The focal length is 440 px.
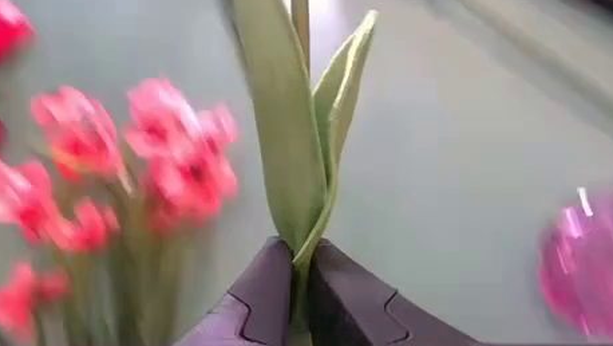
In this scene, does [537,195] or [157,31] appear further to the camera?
[157,31]

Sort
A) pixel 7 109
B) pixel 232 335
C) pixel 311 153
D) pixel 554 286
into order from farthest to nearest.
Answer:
1. pixel 7 109
2. pixel 554 286
3. pixel 311 153
4. pixel 232 335

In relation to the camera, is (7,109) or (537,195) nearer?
(537,195)

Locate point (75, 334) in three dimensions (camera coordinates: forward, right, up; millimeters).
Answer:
(198, -112, -78)

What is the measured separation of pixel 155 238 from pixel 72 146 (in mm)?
73

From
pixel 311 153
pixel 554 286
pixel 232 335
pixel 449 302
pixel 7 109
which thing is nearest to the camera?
pixel 232 335

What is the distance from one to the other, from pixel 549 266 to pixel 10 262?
26.4cm

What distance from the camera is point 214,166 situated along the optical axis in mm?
208

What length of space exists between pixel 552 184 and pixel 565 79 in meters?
0.08

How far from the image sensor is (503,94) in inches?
10.85

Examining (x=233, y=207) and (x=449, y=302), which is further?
(x=233, y=207)

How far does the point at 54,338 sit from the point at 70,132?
11.0 cm

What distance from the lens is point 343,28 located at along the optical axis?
0.31 m

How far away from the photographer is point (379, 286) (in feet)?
0.26

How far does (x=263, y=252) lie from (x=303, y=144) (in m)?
0.03

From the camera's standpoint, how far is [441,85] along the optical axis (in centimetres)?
28.1

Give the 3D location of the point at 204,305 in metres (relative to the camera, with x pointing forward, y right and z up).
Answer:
(0.210, -0.051, -0.065)

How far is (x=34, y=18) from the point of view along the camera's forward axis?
0.33 metres

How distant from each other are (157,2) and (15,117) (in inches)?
5.37

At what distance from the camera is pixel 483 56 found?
29.2 centimetres

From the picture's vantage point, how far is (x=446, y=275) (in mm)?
218

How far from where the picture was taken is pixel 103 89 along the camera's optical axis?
0.29m

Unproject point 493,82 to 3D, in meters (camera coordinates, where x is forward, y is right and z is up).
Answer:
(0.281, 0.114, 0.055)
